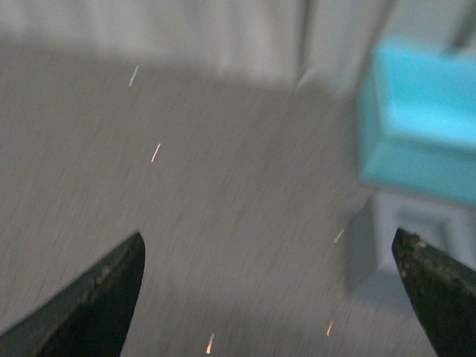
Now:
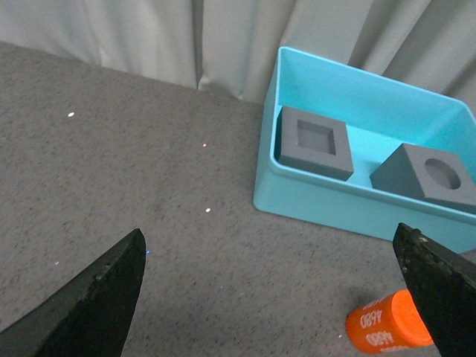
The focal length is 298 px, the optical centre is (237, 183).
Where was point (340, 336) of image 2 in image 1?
hidden
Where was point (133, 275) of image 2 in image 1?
on the gripper
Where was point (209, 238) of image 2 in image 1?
[328, 201]
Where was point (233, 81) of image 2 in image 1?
[332, 77]
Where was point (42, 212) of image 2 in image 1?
[195, 179]
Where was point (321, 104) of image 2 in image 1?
[418, 91]
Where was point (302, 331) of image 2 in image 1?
hidden
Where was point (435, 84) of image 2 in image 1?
out of view
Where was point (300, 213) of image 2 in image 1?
[410, 180]
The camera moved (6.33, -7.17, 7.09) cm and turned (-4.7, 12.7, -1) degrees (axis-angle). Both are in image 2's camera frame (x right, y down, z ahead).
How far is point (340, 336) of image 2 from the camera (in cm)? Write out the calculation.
In image 1: hidden, so can't triangulate
Depth by eye: about 31.4 cm
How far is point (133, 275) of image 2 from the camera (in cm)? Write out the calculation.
In image 1: it moves with the camera, so can't triangulate
Depth by eye: about 9.0 cm
